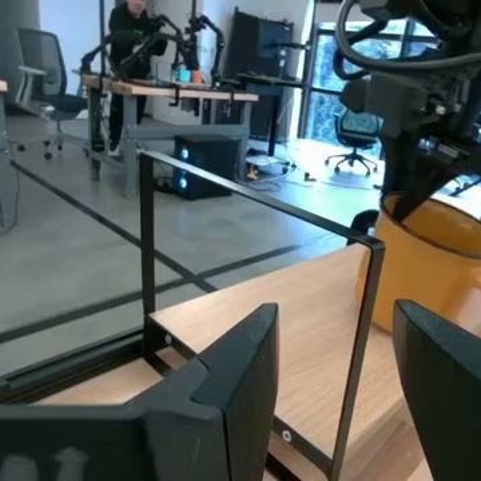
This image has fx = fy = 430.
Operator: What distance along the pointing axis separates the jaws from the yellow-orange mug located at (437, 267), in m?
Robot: For the fingertips to be even with the yellow-orange mug located at (437, 267), the arm must advance 0.218 m.
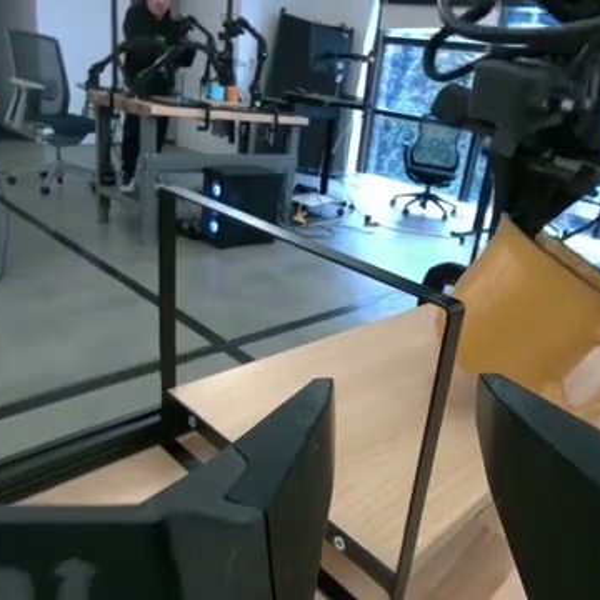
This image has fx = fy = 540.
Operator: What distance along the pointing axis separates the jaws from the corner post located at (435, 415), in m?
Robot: For the fingertips to be even with the corner post located at (435, 415), the arm must advance 0.094 m.
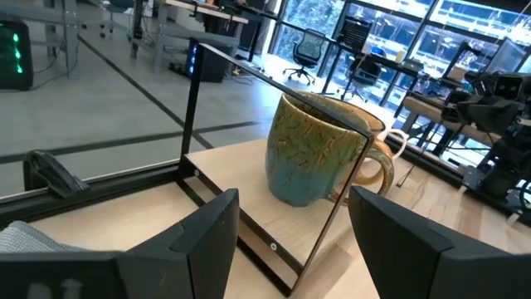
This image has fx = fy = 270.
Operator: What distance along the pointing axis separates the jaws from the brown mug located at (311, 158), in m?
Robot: For the fingertips to be even with the brown mug located at (311, 158), the arm must advance 0.148 m.
